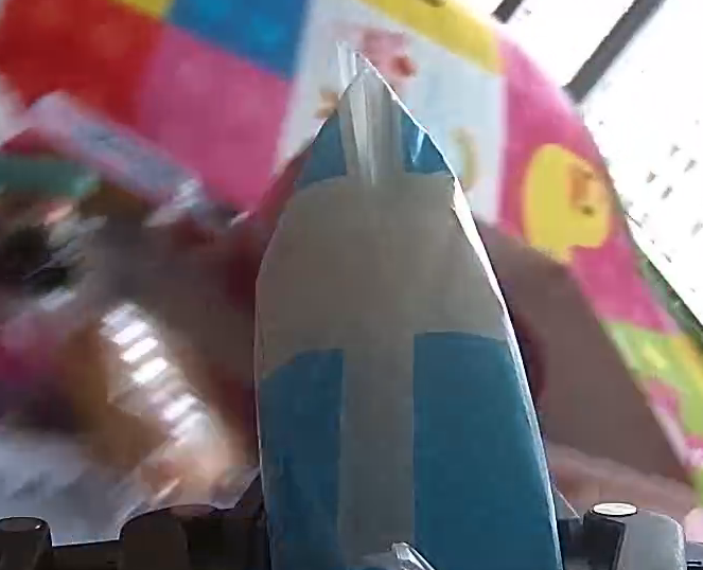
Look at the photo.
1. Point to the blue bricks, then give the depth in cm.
The camera can't see the blue bricks from here.
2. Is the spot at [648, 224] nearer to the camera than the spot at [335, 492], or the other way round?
the spot at [335, 492]
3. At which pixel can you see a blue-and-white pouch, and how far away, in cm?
[397, 390], 10.8 centimeters
